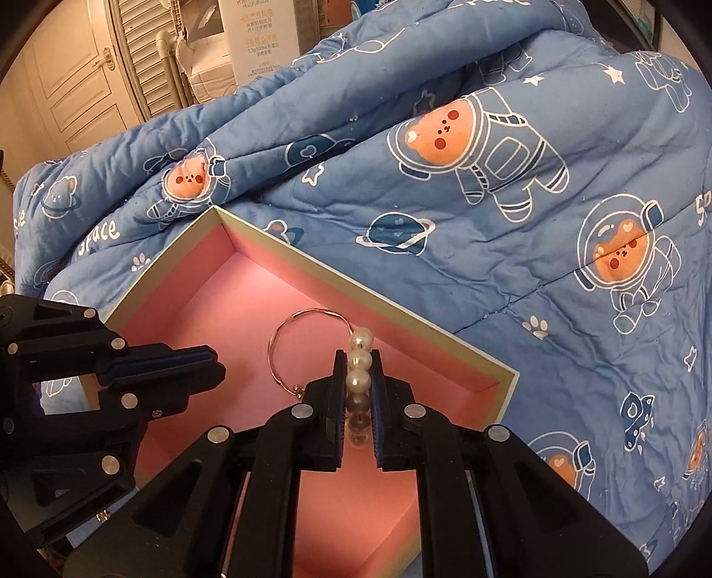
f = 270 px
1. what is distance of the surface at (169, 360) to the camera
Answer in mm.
The depth is 95mm.
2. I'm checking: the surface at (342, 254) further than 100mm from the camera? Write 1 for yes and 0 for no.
1
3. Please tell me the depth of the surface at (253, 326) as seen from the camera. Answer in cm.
About 16.5cm from the camera.
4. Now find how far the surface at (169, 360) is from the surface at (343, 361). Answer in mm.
Close to 76mm.
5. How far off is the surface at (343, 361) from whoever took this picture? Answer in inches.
Looks like 4.2in.
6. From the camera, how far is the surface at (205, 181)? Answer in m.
Roughly 0.187m.
